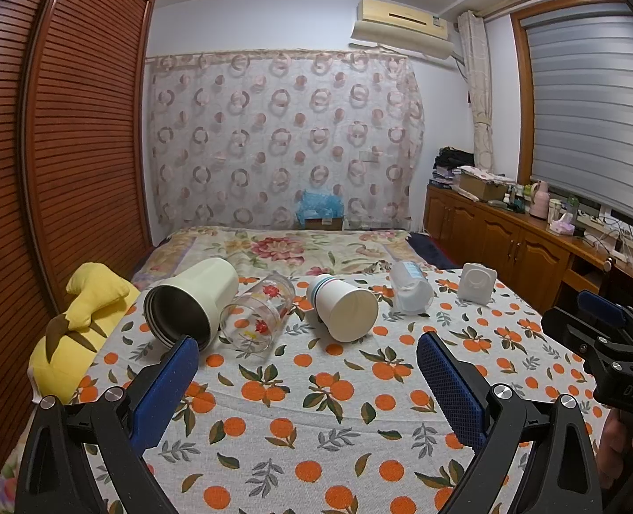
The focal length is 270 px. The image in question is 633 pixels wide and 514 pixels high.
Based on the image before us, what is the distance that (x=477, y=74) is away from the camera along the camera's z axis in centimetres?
160.6

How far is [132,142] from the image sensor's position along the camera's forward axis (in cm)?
99.4

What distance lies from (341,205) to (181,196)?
136.1 centimetres

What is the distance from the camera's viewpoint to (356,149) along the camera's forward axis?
6.989ft

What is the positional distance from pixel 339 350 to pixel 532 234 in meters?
1.471

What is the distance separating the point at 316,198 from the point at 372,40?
1503 mm

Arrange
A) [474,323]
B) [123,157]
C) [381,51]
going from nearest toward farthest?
[474,323]
[123,157]
[381,51]

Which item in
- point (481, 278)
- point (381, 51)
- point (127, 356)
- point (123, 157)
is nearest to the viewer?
point (127, 356)

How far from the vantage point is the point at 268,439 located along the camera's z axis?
19.6 cm

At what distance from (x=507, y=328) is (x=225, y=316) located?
0.410 metres

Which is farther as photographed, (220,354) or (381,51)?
(381,51)

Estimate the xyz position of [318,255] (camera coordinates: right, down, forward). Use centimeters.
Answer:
(0.9, -0.7, 128.5)

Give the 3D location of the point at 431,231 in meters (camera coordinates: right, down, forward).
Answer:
(1.056, -0.238, 2.342)

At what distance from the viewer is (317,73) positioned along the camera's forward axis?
72.73 inches

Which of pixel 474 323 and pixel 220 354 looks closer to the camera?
pixel 220 354

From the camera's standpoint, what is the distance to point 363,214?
7.615 ft

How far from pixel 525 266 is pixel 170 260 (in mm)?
1812

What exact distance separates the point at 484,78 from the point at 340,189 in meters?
1.674

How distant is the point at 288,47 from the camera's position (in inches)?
67.96

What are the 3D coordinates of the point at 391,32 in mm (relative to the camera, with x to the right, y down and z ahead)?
(625, -1821, 1579)

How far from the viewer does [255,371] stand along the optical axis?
0.275 meters

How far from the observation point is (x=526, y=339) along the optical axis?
12.12 inches

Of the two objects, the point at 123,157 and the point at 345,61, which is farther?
the point at 345,61
